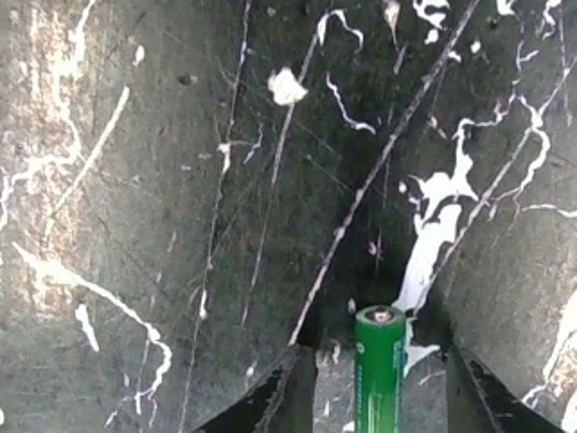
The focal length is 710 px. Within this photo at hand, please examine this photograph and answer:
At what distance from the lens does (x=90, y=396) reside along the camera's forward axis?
0.516 ft

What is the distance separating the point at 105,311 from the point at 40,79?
47mm

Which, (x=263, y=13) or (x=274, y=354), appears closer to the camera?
(x=263, y=13)

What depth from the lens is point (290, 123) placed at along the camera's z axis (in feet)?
0.44

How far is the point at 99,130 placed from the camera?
138 millimetres

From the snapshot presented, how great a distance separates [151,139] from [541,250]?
0.263 ft

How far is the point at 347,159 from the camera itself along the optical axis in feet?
0.45

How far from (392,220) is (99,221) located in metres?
0.06

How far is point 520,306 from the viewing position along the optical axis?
0.14 m

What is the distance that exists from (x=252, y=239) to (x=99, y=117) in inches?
1.41

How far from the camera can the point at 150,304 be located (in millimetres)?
149

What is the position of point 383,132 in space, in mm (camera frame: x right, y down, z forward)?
(18, -16, 134)

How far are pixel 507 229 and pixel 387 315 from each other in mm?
30

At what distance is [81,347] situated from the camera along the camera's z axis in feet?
0.50

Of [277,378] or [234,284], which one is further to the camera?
[234,284]

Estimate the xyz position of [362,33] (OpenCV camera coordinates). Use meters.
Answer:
(0.013, -0.033, 0.129)

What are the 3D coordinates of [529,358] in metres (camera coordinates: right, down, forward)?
(0.053, 0.031, 0.149)

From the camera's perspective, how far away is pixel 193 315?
15.0cm

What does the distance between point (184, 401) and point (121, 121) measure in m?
0.06

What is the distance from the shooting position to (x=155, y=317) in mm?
150
